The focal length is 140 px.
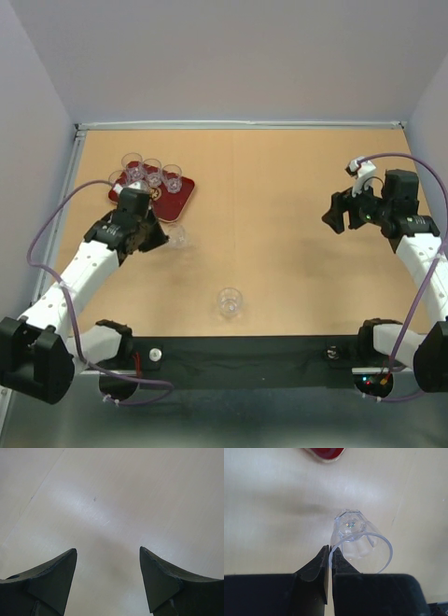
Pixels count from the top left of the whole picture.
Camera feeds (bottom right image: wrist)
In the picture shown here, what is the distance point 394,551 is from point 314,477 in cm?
25.0

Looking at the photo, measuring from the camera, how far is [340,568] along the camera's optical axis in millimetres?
87

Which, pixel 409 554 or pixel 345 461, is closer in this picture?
pixel 345 461

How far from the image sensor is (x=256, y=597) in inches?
1.24

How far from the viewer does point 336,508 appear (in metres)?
0.25

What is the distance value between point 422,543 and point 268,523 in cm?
37.4

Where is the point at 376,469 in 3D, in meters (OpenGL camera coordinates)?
(0.073, 0.119, -0.251)

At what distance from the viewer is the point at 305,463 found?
8.17 inches

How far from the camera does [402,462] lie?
26.6 centimetres

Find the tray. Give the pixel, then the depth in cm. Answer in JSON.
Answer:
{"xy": [325, 453], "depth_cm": 20.4}

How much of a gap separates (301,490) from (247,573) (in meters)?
0.17

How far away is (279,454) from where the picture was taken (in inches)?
7.59

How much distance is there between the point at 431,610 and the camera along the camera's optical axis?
47.8 centimetres

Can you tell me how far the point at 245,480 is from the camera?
0.19m

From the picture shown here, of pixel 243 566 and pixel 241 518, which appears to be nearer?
pixel 241 518

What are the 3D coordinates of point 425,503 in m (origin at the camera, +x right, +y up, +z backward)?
(0.210, 0.073, -0.322)

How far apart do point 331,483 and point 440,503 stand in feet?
0.96
